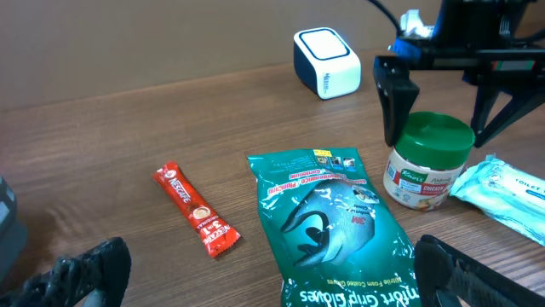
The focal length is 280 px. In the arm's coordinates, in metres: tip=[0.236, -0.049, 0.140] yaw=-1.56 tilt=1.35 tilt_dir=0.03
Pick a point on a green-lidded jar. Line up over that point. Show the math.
Green-lidded jar: at (426, 160)
Spot straight below the gripper: below the picture
Error right in the picture ≈ 0.138 m
Error up in the picture ≈ 0.143 m
Picture right, in the arm's axes = (cos(yaw), sin(yaw)) = (cos(-1.56), sin(-1.56)) = (0.011, -1.000)
Picture up, in the arm's axes = (-sin(yaw), cos(yaw)) = (1.000, 0.011)
Move = error right × picture right + error up × picture up = 0.138 × (0.011, -1.000) + 0.143 × (1.000, 0.011) = (0.145, -0.136) m
Target = tip + move = (0.236, -0.049) + (0.145, -0.136) = (0.381, -0.185) m
Length of the move = √(0.145² + (-0.136)²) = 0.199 m
Lined up before the move (within 0.02 m)? 0.199 ≥ 0.02, so no
